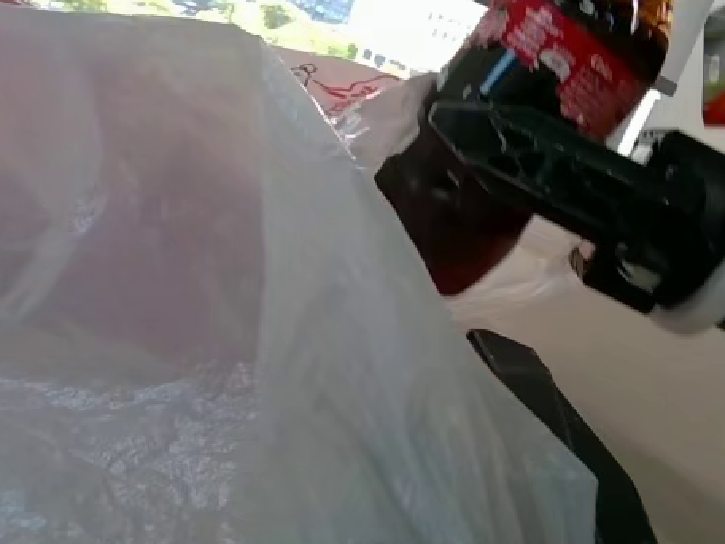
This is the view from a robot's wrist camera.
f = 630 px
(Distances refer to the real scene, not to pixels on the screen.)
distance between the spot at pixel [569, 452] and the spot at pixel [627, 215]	12cm
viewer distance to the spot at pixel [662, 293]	18cm
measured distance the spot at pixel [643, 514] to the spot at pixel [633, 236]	12cm
